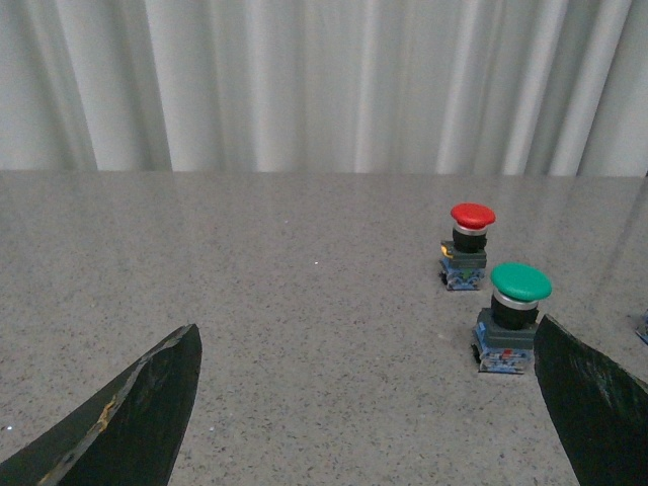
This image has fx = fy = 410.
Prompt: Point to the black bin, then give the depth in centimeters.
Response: There isn't a black bin in this view.

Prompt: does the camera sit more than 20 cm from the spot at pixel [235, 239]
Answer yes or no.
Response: yes

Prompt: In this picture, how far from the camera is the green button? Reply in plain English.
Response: The depth of the green button is 26.8 cm.

